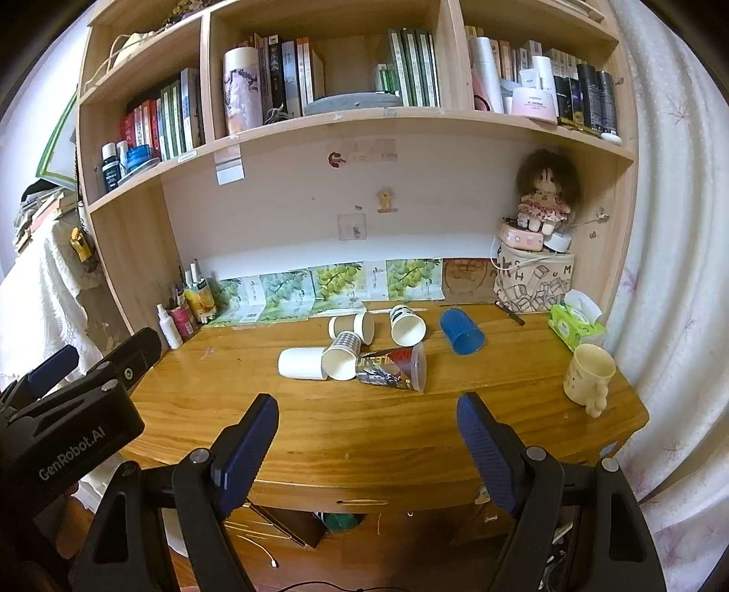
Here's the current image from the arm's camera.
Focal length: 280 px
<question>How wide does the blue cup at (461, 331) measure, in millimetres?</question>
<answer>About 60 mm across.</answer>
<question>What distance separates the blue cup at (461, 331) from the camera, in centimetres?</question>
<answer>52.9 cm from the camera.</answer>
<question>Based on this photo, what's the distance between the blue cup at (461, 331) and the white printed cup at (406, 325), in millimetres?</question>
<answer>About 117 mm apart.</answer>
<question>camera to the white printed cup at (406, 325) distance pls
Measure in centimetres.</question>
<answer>I'd estimate 58.3 cm.</answer>
